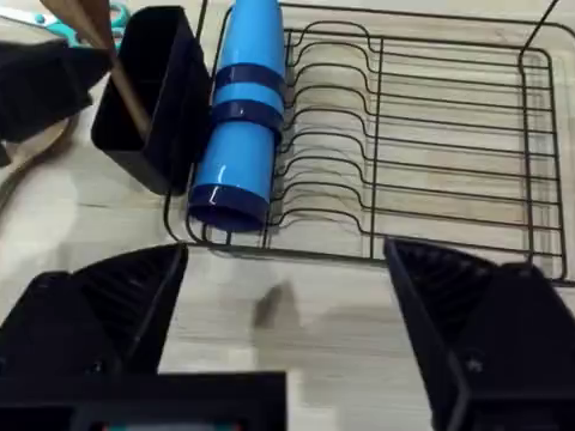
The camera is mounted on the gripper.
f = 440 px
Which of pixel 356,132 and pixel 212,134 is at the greater distance from the camera? Pixel 356,132
checking depth order, pixel 558,32 or pixel 268,280 nearer the camera? Pixel 268,280
Say the depth of pixel 186,357. Measure in millimetres. Approx. 436 millimeters
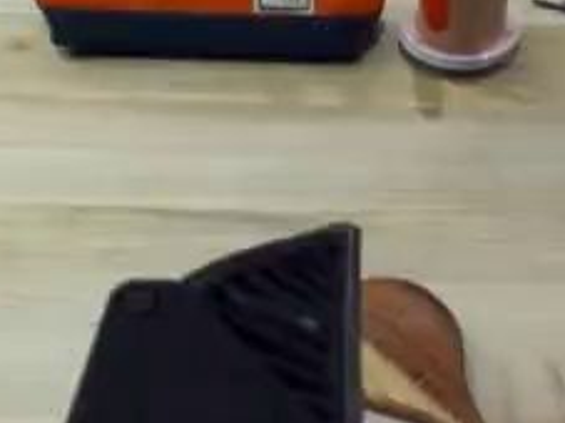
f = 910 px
Say the depth of pixel 245,205. Measure in millimetres. Approx. 518 millimeters
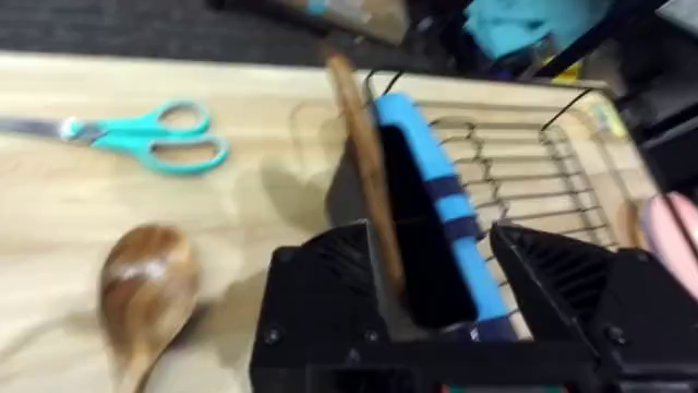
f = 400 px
Say the depth of the long wooden spoon at 365,187. Measure in millimetres. Approx. 249 millimeters
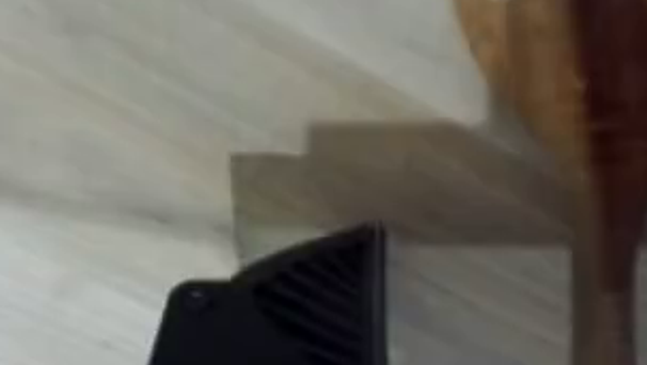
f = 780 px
Say the depth of the wooden spoon at 616,3. Measure in millimetres. Approx. 163 millimeters
